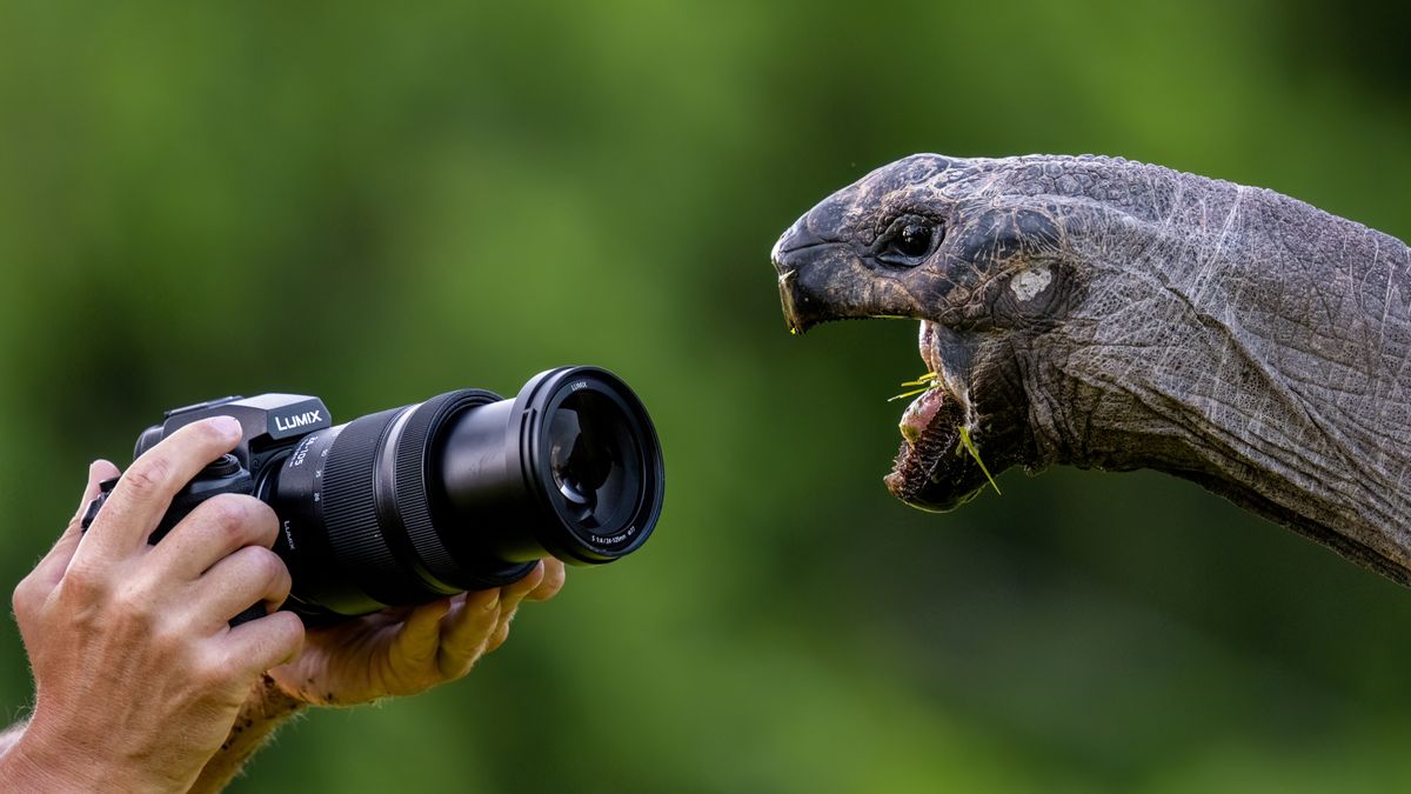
Camera distance of the lens filter ring at pixel x=590, y=462? (in inches)
Answer:
40.4
Not the pixel distance, the real one: how far is the lens filter ring at pixel x=590, y=462 from the focus ring at pixel x=423, y=494? (in inches)
Answer:
2.6
From this vantage point, how far off is the focus ring at pixel x=423, y=494? (in inches)
Answer:
40.1
As seen in the photo, which lies farther from the camera: the spot at pixel x=1215, y=388 or the spot at pixel x=448, y=514?
Answer:
spot at pixel x=448, y=514
Please report the distance between the lens and the spot at pixel x=1102, y=204. (in inches)
Answer:
34.5
How far does the spot at pixel x=142, y=602 lie from the point of view of this shot? (in inches)
Answer:
38.9
How far would I have to move to get from the spot at pixel x=448, y=514 to the spot at pixel x=142, y=602 in a straight line? (in inches)
Answer:
4.8
